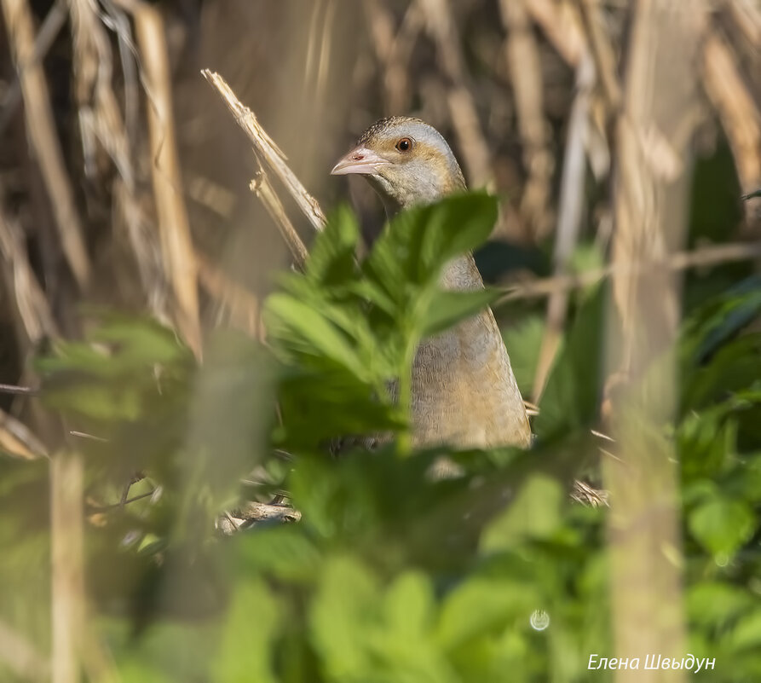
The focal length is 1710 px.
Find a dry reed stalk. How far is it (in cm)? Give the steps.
Position in the image: (567, 220)
Edges: (537, 399), (588, 56)
Apparent size = sqrt((588 - 537)^2 + (399 - 56)^2) = 347 px
True size: about 16.5 cm
Distance = focal length * true size / apparent size = 1710 * 16.5 / 347 = 81.3 cm
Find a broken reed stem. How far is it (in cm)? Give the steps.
Position in the image: (268, 151)
Edges: (208, 69), (322, 228)
Apparent size = sqrt((322 - 208)^2 + (228 - 69)^2) = 196 px
True size: about 6.7 cm
Distance = focal length * true size / apparent size = 1710 * 6.7 / 196 = 58.5 cm
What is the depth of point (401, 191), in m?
0.718
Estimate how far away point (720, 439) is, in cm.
49.6
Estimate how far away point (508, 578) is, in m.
0.423
